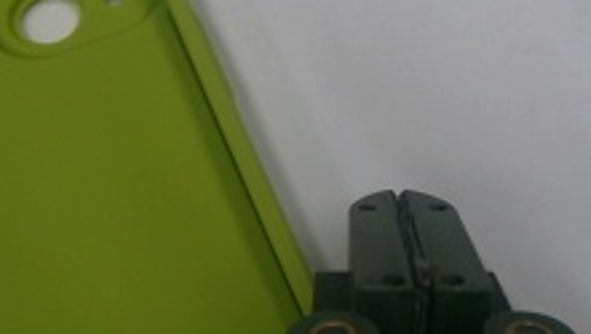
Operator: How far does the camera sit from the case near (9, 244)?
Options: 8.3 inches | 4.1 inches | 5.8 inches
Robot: 4.1 inches
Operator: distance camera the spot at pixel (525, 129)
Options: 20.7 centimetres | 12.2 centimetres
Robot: 12.2 centimetres
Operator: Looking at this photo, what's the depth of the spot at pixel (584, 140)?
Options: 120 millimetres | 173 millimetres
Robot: 120 millimetres
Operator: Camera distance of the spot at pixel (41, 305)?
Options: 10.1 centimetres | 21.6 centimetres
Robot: 10.1 centimetres
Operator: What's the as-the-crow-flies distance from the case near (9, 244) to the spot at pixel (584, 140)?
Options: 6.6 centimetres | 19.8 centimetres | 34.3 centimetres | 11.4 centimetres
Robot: 11.4 centimetres
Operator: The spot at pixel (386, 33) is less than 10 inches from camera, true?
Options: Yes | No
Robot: Yes
